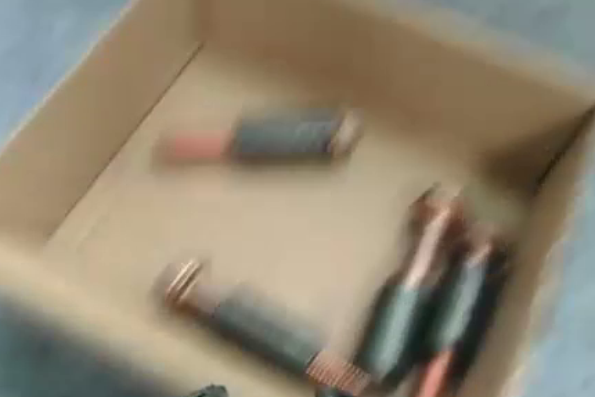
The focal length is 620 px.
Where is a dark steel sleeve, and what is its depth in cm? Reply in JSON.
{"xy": [244, 320], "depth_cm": 19.7}
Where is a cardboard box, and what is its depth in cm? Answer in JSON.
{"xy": [68, 223], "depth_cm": 22.1}
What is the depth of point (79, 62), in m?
0.192
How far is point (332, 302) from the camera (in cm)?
21.7
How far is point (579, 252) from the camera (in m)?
0.233
